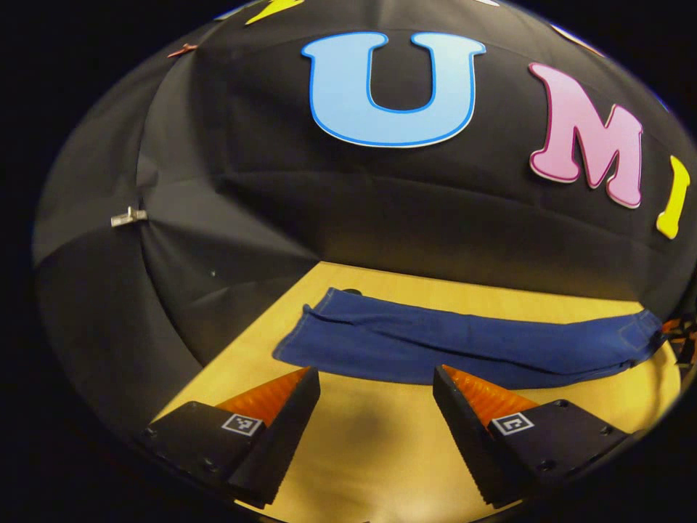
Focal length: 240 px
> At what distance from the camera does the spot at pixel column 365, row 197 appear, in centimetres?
43.1cm
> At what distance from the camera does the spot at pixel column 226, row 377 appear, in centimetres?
27.8cm
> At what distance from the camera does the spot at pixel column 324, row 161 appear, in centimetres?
40.5cm
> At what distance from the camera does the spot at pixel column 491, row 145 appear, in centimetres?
28.7cm
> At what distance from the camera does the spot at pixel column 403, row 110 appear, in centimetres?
29.9cm
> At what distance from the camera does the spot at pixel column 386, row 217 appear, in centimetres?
44.7cm
